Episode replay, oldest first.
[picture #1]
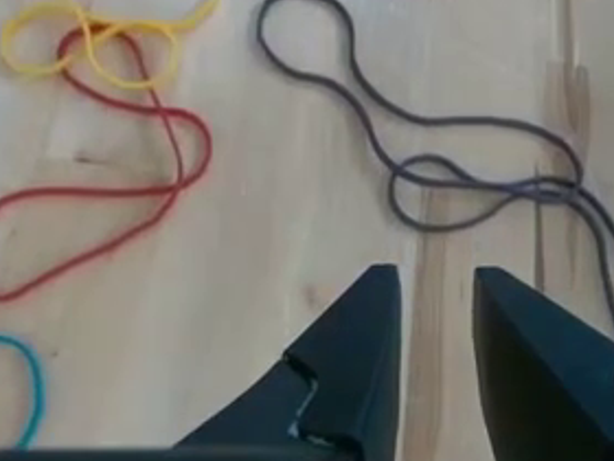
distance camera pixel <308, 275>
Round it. around 24 centimetres
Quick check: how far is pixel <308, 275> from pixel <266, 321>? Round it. around 2 centimetres
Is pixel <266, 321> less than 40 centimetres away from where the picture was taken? yes
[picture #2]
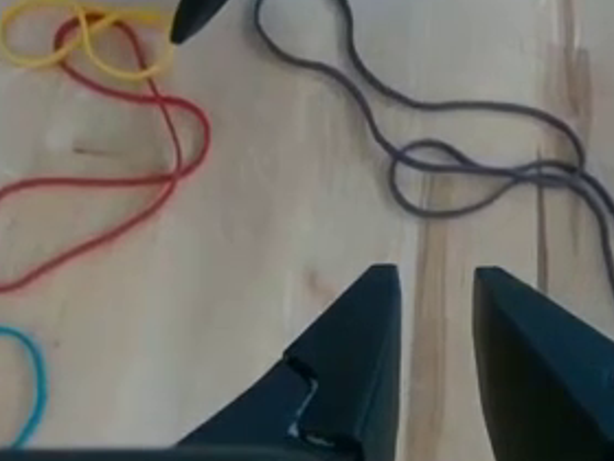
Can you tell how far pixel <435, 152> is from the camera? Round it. around 26 centimetres
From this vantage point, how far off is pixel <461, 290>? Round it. around 24 centimetres
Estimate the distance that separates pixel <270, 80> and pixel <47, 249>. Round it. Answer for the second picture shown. around 10 centimetres
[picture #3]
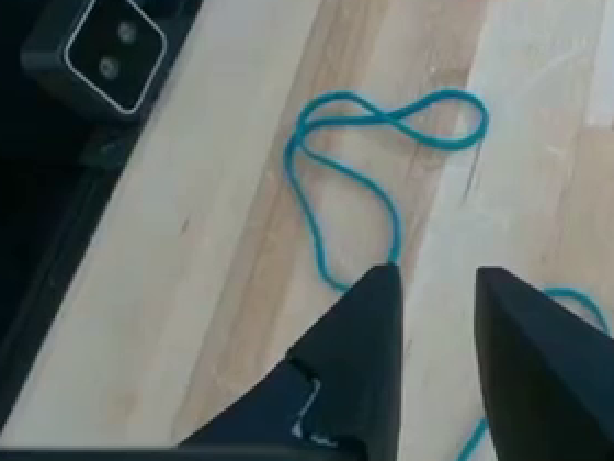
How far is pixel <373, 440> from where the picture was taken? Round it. around 7 centimetres
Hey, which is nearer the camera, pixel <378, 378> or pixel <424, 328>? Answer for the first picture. pixel <378, 378>
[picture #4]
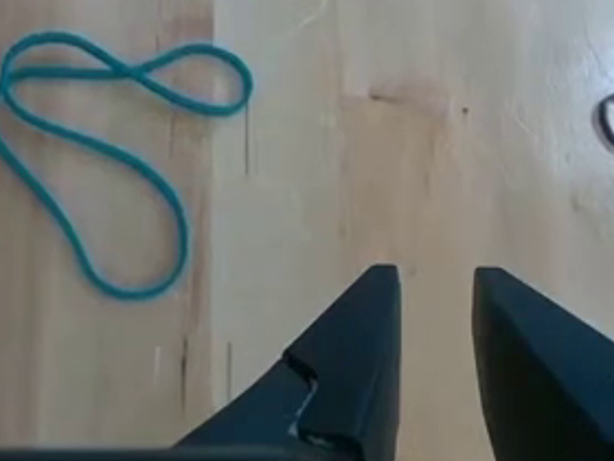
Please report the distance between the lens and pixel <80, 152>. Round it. around 21 centimetres
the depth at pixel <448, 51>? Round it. around 27 centimetres
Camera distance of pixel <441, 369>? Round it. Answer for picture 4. around 23 centimetres
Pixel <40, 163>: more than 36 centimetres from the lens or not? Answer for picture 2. no
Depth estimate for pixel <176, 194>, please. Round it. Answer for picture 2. around 25 centimetres
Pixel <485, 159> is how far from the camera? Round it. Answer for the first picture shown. around 26 centimetres
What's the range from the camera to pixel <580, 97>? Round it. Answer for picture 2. around 27 centimetres
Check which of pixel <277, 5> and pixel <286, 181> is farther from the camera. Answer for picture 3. pixel <277, 5>
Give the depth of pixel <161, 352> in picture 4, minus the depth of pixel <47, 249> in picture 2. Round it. -3 centimetres
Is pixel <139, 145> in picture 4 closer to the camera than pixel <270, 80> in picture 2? yes
